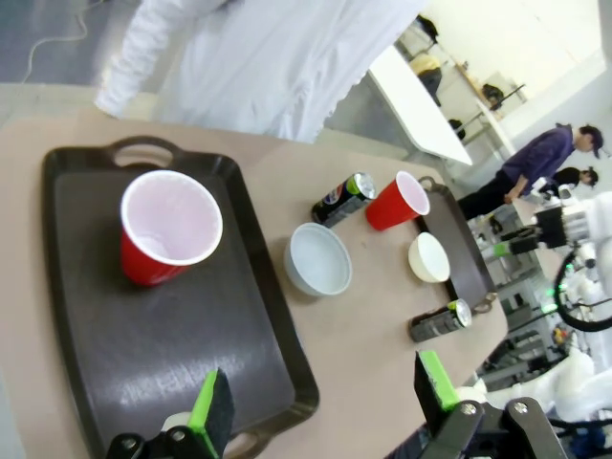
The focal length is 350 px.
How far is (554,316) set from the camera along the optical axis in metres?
1.617

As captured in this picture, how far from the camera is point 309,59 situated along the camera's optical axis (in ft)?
1.885

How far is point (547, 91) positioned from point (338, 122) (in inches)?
91.18

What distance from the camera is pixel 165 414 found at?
311 mm

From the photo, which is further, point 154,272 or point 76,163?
point 76,163

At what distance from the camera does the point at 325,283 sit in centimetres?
53.3

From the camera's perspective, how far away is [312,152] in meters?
0.696

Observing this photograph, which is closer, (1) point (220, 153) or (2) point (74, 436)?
(2) point (74, 436)

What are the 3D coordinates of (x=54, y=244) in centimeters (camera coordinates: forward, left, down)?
(31.1, 27.5, 1.0)

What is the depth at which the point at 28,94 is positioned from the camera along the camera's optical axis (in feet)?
3.805

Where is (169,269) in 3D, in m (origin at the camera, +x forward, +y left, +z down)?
(0.301, 0.125, 0.032)

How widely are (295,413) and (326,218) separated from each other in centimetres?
31.6

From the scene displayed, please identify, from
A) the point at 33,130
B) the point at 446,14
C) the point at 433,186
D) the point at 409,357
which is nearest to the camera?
the point at 33,130

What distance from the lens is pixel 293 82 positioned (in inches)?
23.85

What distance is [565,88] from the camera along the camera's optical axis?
2.583 metres

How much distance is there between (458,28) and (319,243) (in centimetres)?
456.9

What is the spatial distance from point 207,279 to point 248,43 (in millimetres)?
399

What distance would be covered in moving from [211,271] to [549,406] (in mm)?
939

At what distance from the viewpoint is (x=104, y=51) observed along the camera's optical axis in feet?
5.060

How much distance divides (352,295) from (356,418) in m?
0.206

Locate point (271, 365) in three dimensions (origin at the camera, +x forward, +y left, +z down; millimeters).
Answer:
(421, 44, 167)

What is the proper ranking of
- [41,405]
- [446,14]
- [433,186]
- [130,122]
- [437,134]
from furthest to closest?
[446,14]
[437,134]
[433,186]
[130,122]
[41,405]

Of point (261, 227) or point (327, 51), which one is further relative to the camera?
point (327, 51)
